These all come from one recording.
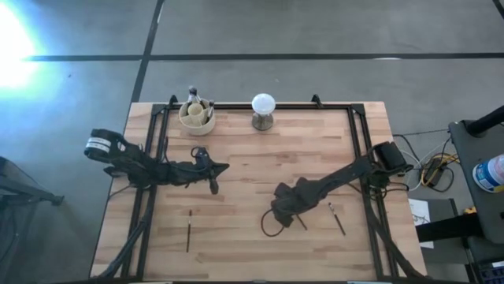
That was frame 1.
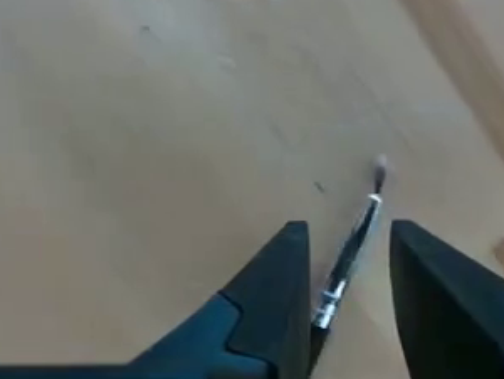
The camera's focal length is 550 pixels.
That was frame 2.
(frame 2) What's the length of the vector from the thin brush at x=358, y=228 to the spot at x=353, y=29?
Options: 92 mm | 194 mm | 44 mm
44 mm
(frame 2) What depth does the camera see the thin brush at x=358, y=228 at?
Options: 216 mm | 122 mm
122 mm
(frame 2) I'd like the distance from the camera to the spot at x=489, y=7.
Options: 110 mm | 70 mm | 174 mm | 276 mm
110 mm
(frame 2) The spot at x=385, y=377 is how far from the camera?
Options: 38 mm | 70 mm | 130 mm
130 mm
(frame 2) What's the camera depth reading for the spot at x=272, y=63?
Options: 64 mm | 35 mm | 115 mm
115 mm
